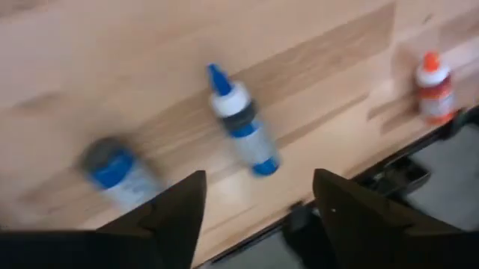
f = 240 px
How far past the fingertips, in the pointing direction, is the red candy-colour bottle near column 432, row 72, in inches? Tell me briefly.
I'd say 7.5 in.

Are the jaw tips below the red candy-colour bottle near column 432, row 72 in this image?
Yes.

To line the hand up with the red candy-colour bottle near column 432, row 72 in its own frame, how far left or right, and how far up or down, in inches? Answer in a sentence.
Move the gripper 8.3 in to the right and 1.2 in up.

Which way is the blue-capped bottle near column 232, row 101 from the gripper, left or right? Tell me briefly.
Left!

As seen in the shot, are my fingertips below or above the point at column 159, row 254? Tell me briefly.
The fingertips appear above the point at column 159, row 254 in the shot.

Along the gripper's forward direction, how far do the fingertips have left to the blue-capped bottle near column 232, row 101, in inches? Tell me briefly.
Estimated 3.3 in.

